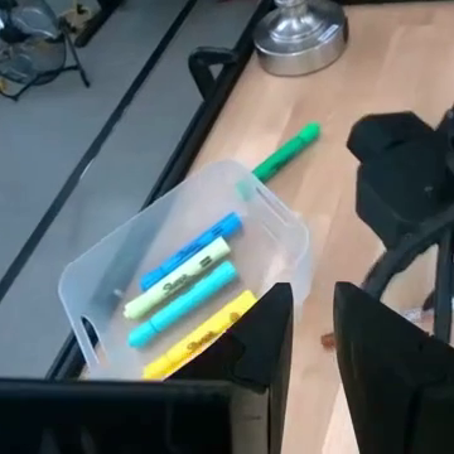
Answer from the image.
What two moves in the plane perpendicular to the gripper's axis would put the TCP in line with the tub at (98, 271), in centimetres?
Move 17.1 centimetres to the left and 11.4 centimetres down.

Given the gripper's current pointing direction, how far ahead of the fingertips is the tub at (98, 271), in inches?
10.1 inches or so.

